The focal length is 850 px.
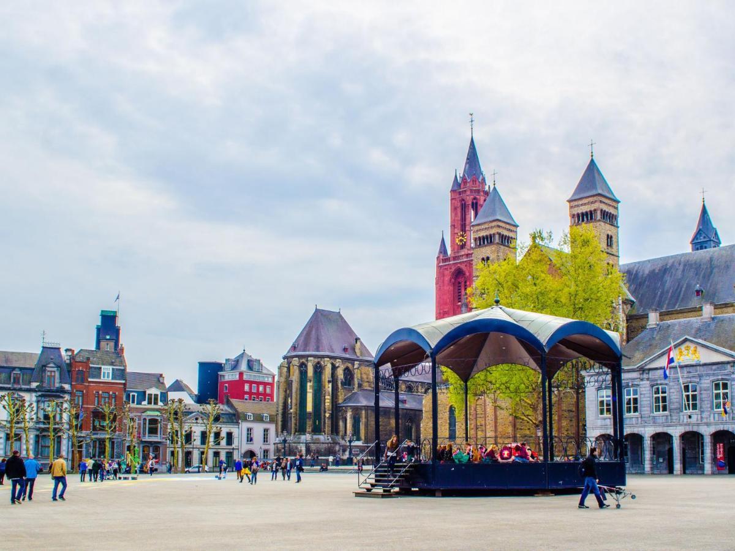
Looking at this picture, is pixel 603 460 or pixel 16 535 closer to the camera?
pixel 16 535

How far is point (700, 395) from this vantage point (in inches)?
2132

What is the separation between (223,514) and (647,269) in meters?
62.7

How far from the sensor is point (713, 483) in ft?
119

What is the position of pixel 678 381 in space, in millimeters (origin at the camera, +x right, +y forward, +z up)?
(20205, 55500, -6868)

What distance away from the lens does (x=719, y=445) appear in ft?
176

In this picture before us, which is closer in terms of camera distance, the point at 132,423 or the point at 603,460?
the point at 603,460

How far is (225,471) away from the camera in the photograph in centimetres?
6381

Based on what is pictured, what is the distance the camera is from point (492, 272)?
49250 mm

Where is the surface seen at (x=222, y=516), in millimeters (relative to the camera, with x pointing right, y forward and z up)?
(-3394, 19922, -5624)

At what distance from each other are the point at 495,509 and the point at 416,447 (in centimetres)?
808

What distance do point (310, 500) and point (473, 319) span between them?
769cm

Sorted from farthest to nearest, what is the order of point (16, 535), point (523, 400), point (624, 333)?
point (624, 333), point (523, 400), point (16, 535)

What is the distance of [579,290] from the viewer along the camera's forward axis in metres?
46.6

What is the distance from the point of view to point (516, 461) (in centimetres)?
2681

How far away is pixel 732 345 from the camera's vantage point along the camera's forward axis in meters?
54.3

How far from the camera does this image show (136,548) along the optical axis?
13.3 metres

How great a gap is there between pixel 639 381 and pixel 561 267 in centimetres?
1390

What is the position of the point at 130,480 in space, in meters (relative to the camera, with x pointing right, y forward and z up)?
(-14.16, 51.06, -12.29)

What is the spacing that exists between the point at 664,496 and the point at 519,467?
14.4 feet

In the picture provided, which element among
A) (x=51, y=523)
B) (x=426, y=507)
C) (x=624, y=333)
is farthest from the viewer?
(x=624, y=333)

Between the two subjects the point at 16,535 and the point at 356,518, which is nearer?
the point at 16,535

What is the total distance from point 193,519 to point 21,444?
67.9m
